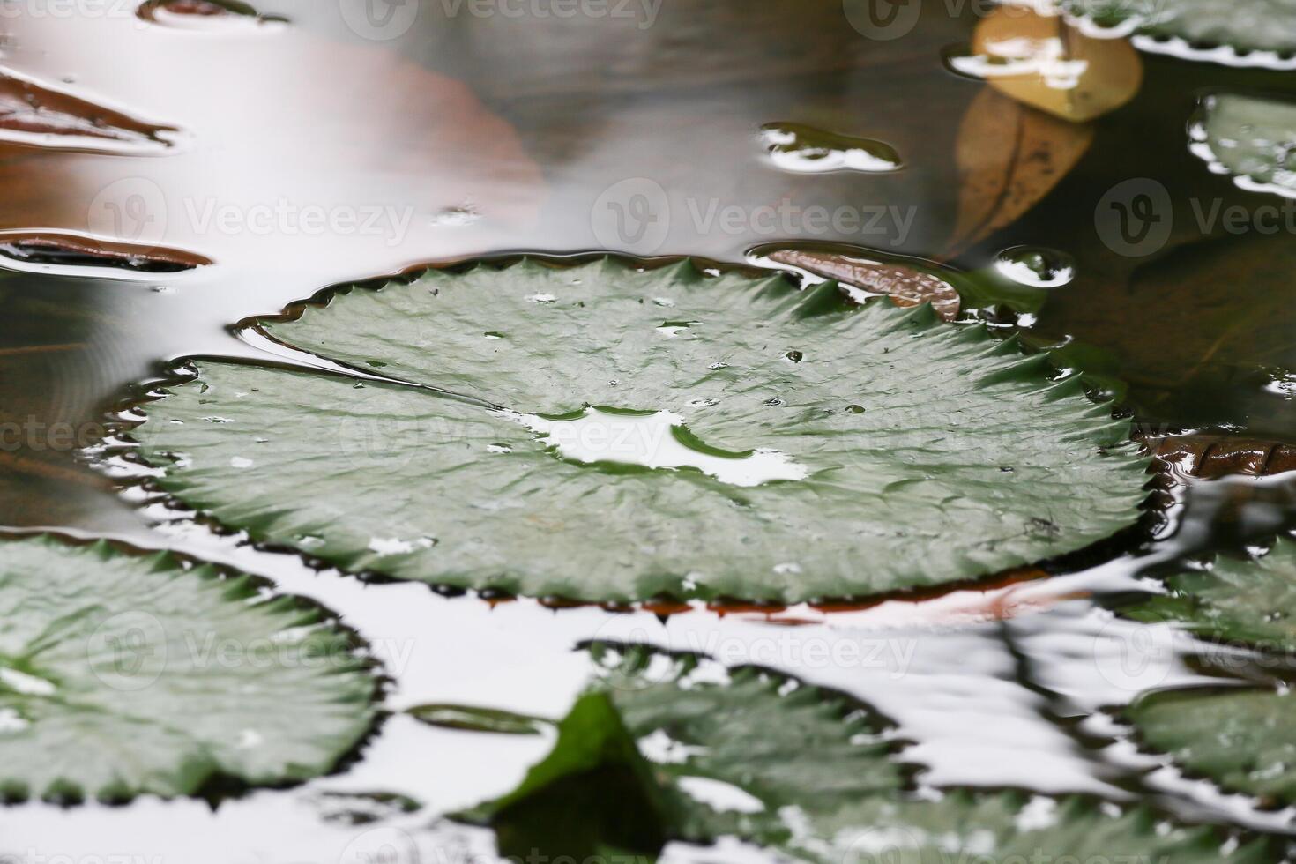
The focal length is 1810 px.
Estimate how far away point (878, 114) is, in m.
0.633
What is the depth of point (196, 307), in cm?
51.5
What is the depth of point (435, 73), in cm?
65.1
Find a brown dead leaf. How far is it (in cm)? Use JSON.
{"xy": [877, 279], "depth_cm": 53.5}
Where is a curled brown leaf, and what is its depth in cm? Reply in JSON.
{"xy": [1009, 163], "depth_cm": 59.4}
